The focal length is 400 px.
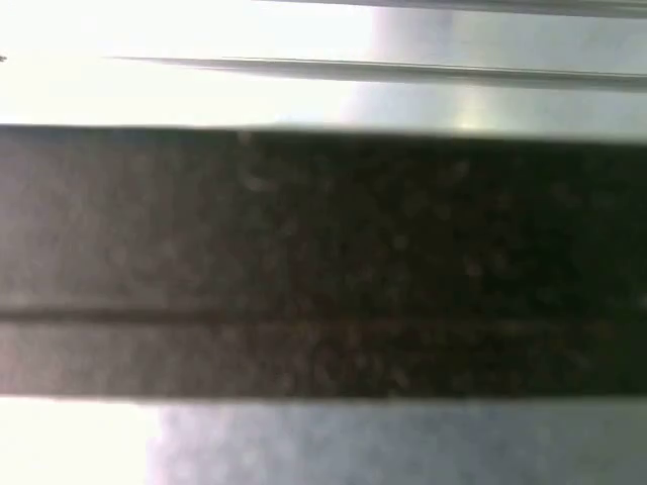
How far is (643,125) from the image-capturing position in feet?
0.651

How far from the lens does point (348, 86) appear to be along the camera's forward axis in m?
0.196

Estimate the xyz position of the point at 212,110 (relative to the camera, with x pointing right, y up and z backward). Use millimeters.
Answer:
(-54, 66, -193)

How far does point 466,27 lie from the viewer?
19.8 centimetres

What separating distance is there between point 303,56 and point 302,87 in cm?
1.6

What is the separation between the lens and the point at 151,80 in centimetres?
19.3

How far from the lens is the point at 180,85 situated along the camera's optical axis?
193 mm

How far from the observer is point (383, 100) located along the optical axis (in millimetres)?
196

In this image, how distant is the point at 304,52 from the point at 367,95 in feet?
0.123

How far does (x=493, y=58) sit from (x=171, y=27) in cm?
16.0

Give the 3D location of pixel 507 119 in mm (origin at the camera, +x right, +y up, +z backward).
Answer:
(91, 63, -197)

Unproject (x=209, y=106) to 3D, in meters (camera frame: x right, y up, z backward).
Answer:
(-0.055, 0.068, -0.193)

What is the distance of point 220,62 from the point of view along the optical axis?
0.194 meters

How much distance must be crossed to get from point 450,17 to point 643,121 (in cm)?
11.0

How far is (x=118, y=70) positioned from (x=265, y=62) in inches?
2.81

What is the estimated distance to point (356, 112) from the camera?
0.640 ft

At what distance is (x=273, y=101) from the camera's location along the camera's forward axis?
0.195m

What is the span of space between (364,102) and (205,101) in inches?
3.05
